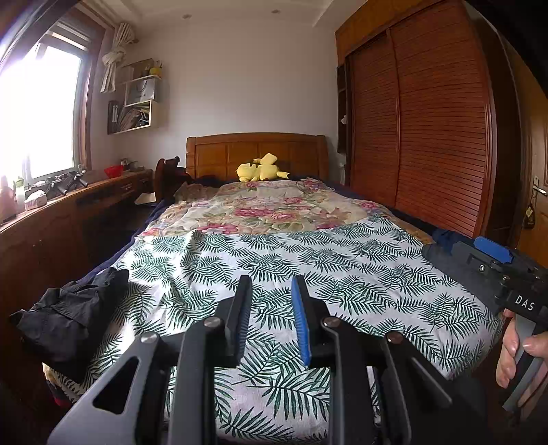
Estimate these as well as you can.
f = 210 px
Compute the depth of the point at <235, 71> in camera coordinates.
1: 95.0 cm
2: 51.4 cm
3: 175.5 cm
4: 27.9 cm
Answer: 3
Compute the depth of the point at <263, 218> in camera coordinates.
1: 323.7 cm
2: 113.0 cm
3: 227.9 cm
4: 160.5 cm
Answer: 2
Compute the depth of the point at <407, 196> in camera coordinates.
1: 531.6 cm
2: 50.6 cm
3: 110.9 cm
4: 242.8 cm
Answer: 3
